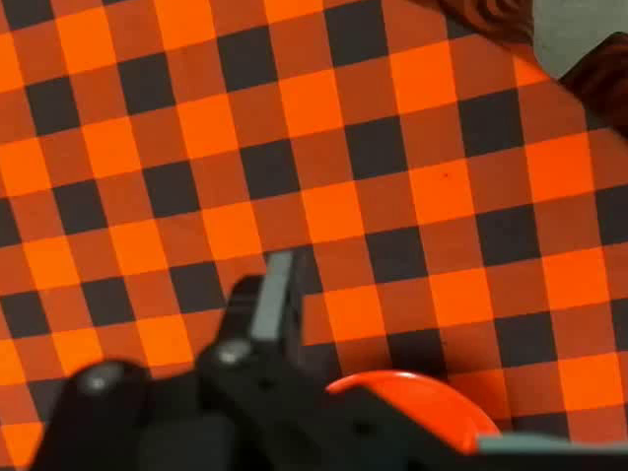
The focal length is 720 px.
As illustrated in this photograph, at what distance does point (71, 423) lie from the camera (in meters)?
0.100

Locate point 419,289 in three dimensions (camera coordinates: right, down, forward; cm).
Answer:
(7.8, 3.9, 53.1)

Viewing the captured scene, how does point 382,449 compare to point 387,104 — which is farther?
point 387,104

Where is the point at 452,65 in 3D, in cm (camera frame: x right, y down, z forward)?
(9.2, -11.4, 47.4)

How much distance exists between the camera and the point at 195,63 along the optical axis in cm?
52.3

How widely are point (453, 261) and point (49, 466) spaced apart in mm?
445

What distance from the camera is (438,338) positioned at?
1.771 feet

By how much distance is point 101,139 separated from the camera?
22.15 inches

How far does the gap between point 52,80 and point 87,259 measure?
0.144 metres

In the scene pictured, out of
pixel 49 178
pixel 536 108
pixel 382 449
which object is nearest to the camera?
pixel 382 449

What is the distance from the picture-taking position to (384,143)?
1.651 feet

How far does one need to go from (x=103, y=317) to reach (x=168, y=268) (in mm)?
79

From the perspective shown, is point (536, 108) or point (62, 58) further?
point (62, 58)

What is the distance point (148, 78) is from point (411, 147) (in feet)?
0.658

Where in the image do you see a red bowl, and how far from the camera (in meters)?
[431,397], 0.523 meters

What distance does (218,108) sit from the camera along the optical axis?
529 millimetres

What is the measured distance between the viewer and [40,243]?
60.7 cm

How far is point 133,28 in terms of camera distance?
20.76 inches
